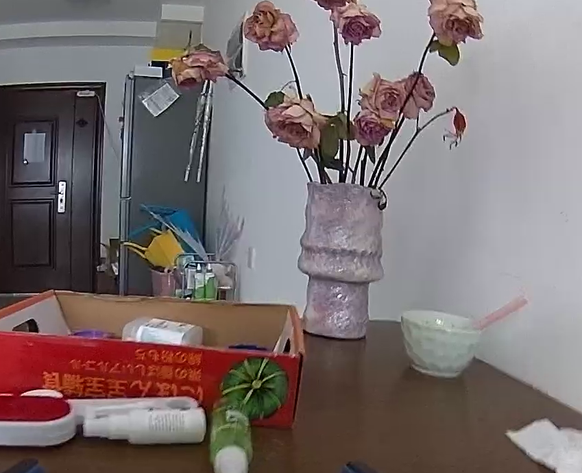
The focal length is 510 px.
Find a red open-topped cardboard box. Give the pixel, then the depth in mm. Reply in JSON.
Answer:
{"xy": [125, 373], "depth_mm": 423}

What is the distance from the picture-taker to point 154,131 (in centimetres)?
322.6

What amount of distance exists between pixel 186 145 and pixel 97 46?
87.49 inches

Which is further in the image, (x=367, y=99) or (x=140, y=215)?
(x=140, y=215)

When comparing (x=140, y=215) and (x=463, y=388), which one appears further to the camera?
(x=140, y=215)

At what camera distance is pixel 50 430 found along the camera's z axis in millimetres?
336

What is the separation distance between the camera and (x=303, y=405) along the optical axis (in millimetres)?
497

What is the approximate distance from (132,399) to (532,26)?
73.2 centimetres

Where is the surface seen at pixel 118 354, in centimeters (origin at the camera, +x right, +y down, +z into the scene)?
(-15.1, 10.2, 42.1)

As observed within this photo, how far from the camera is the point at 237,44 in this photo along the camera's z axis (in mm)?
2522

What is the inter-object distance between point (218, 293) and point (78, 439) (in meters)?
1.946

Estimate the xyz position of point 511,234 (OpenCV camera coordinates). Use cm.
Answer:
(33.2, -1.7, 72.1)

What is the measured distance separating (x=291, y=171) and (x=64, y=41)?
12.618 feet

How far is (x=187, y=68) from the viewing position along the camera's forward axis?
63.9cm

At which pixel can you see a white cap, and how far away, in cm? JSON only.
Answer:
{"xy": [232, 449], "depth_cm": 33.1}

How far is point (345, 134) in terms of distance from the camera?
0.770m

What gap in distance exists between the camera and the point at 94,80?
4655 millimetres

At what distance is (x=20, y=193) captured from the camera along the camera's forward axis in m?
4.480

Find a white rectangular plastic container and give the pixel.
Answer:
(162,330)

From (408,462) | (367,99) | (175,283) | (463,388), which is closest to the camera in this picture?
(408,462)
